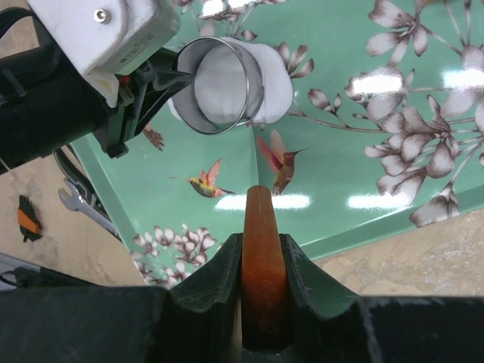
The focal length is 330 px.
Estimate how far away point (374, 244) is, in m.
0.304
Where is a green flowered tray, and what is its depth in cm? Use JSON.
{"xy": [432, 119], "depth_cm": 25.2}
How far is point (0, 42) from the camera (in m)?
0.443
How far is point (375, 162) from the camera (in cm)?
27.9
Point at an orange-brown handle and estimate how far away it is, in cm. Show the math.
Pixel: (267, 333)
Edges: (241, 269), (285, 268)
Apparent span = sqrt((285 - 241)^2 + (269 - 268)^2) = 44 px
True span ≈ 1.3 cm
Distance = focal length * true span / apparent span = 330 * 1.3 / 44 = 9.8 cm
